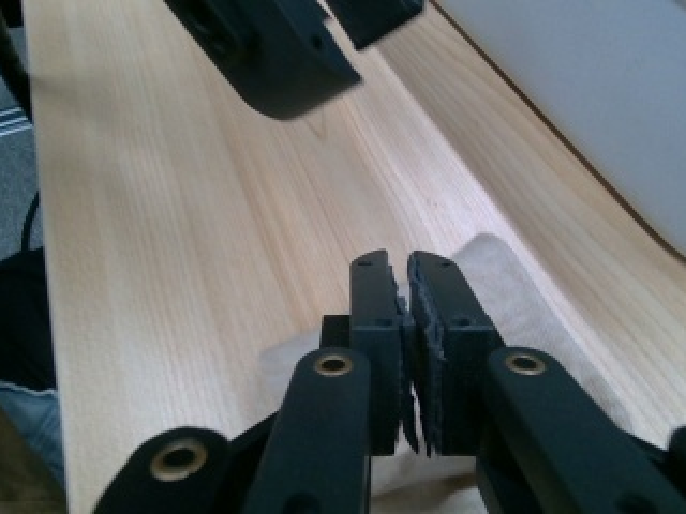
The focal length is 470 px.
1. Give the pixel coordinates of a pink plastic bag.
pink plastic bag not found
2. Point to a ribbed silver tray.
not in this picture
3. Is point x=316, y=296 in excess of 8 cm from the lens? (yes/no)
yes
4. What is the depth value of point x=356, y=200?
approx. 20 cm
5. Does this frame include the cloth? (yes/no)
yes
